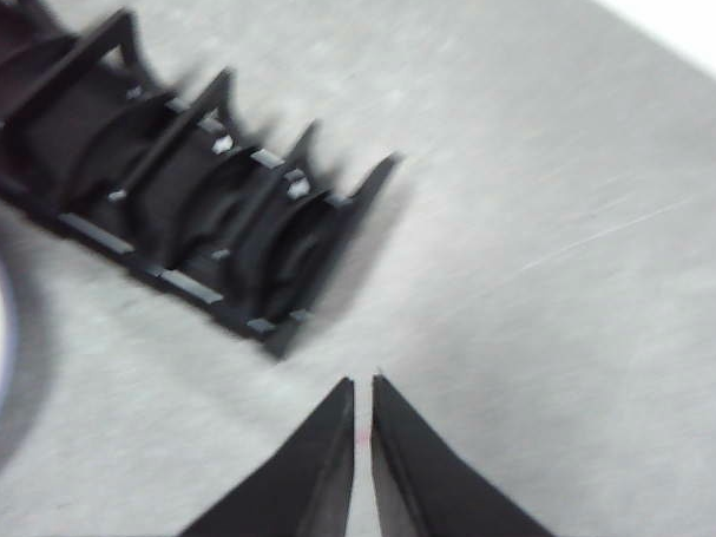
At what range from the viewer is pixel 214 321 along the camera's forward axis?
32.0 cm

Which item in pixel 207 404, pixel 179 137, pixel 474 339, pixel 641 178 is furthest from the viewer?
pixel 641 178

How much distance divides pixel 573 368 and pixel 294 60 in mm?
315

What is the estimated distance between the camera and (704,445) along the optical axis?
0.388 meters

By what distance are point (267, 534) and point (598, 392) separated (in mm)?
366

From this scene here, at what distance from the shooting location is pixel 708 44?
57.3 centimetres

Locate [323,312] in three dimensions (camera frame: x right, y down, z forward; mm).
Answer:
(-22, 28, 345)

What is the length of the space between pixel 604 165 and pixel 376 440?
44.8 centimetres

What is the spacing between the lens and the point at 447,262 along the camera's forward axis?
0.388m

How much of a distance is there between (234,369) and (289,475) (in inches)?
9.57

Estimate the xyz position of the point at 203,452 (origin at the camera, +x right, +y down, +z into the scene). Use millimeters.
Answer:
(-84, 100, 291)

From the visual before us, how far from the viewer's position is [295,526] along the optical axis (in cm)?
6.9

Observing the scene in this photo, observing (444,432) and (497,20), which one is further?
(497,20)

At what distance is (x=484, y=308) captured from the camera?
38.1 cm

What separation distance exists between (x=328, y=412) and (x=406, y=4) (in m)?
0.473

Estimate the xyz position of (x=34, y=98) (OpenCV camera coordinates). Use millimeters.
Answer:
(-162, -85, 269)

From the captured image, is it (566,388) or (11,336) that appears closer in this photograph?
(11,336)

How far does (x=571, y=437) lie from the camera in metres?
0.359

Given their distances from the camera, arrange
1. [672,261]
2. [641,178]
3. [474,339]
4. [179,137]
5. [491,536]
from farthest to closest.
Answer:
[641,178], [672,261], [474,339], [179,137], [491,536]

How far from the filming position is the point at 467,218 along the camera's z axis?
0.409 meters

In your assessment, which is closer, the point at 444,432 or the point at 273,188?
the point at 273,188

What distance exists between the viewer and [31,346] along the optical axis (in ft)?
0.943

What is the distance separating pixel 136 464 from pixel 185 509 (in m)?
0.035
